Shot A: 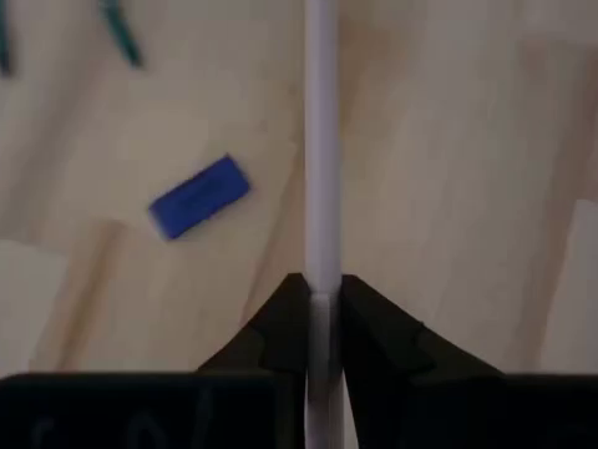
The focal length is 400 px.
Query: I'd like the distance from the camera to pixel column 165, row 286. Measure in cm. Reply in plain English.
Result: Roughly 19.9 cm.
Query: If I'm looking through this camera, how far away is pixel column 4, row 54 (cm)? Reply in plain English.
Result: About 21.2 cm from the camera.
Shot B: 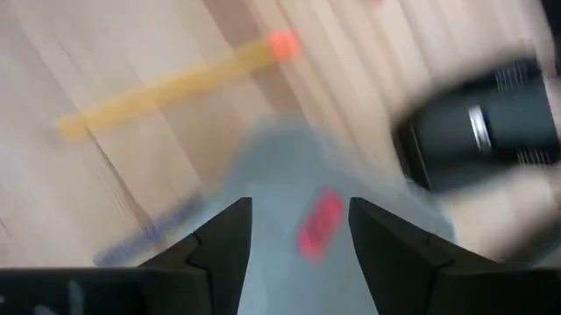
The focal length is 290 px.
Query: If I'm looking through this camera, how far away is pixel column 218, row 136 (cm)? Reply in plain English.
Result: Pixel column 218, row 136 sits about 21.1 cm away.
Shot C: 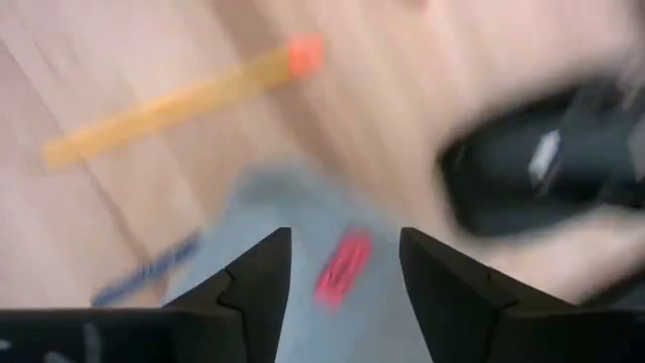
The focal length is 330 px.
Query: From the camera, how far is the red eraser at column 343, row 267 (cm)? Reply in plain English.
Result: Close to 22.7 cm.
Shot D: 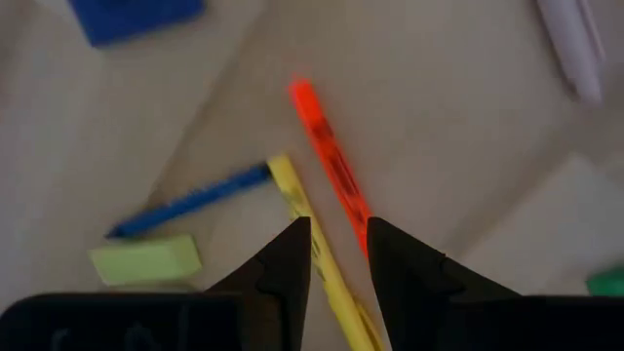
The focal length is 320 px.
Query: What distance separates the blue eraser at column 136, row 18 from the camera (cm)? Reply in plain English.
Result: It's 11.4 cm away.
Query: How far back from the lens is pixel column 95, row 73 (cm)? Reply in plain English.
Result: Close to 12.6 cm.
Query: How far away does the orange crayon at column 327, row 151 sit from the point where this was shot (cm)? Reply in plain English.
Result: Depth: 13.1 cm.
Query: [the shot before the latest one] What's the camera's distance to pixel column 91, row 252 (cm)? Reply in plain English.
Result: It's roughly 20.5 cm from the lens.
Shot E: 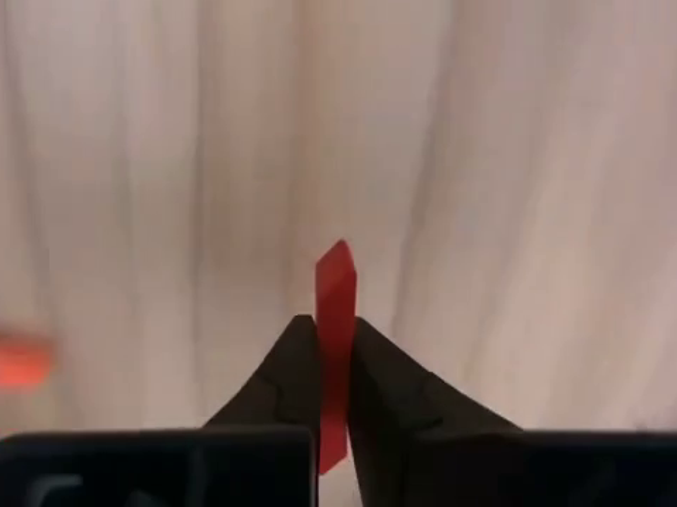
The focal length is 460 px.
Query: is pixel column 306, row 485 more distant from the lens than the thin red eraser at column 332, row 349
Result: Nope
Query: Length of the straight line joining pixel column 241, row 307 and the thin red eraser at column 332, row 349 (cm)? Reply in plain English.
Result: Roughly 4.4 cm.
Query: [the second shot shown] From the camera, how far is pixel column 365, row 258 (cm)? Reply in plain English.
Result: Approximately 9.2 cm.
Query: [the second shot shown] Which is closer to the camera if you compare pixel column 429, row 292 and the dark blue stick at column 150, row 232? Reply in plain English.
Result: That would be pixel column 429, row 292.
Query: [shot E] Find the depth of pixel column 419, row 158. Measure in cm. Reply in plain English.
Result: 12.2 cm, roughly.
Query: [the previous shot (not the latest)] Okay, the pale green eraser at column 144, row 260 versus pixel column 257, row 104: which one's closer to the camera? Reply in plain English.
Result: Pixel column 257, row 104 is nearer the lens.
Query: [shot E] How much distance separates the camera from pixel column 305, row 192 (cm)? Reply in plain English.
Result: I'd say 11.8 cm.
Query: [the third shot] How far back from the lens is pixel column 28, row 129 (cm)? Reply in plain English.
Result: Roughly 19.3 cm from the viewpoint.
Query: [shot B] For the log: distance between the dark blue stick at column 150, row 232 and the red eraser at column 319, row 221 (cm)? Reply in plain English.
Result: Estimated: 12.8 cm.
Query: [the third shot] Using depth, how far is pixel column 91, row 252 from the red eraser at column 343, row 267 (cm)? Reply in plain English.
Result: Somewhere around 16.4 cm.
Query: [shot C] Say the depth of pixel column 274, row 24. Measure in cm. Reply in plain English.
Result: It's 20.6 cm away.
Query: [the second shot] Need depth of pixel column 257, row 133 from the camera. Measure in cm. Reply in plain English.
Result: 21.7 cm.
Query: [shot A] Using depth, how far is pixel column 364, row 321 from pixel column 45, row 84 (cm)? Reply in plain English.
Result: approx 22.1 cm
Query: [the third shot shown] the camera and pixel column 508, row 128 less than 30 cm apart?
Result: Yep
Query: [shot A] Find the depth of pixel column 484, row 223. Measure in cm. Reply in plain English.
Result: That's 20.0 cm.
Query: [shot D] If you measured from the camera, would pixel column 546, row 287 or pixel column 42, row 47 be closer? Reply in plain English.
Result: Pixel column 42, row 47, I think.
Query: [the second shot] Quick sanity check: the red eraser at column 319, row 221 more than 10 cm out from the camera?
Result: Yep
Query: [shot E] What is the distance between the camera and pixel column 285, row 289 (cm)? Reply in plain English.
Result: Depth: 12.7 cm.
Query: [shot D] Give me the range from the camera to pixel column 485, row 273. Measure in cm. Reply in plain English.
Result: It's 16.0 cm away.
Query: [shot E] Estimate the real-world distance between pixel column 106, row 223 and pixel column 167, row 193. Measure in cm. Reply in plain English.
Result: Around 1.7 cm.
